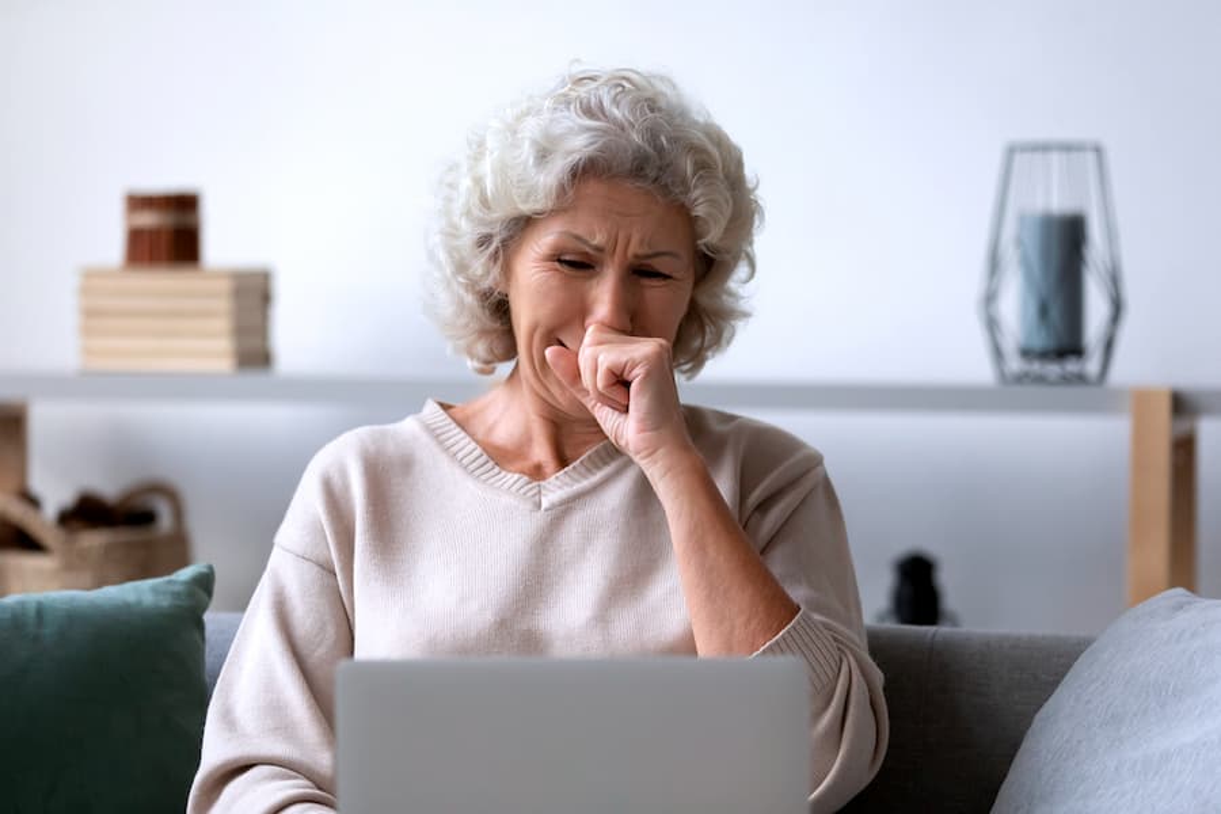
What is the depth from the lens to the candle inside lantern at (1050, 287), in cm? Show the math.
Edges: (1050, 212), (1050, 361)
Real size across the view ≈ 18.4 cm
Size in pixels = 361 - 212 = 149 px
Focal length ≈ 2780 px
Depth = focal length · real size / size in pixels = 2780 · 18.4 / 149 = 343.3 cm
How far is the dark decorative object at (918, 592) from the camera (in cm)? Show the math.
Edges: (879, 618), (957, 618)
Real size across the view ≈ 9.9 cm
Size in pixels = 957 - 879 = 78 px
Depth = focal length · real size / size in pixels = 2780 · 9.9 / 78 = 352.8 cm
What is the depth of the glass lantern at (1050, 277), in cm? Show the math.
Edges: (1052, 140), (1050, 383)
Real size across the view ≈ 30.2 cm
Size in pixels = √((1052 - 1050)² + (383 - 140)²) = 243 px
Depth = focal length · real size / size in pixels = 2780 · 30.2 / 243 = 345.5 cm
